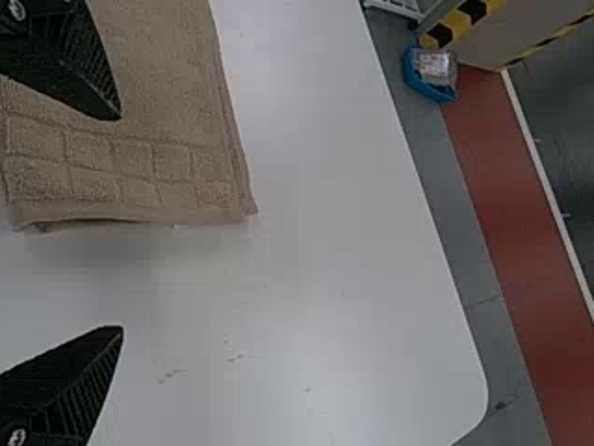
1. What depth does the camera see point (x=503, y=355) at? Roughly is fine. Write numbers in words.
One hundred eighty-two centimetres.
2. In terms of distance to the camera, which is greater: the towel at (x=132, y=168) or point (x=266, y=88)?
Point (x=266, y=88).
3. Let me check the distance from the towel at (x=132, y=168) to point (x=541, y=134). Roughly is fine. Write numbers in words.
Three hundred thirteen centimetres.
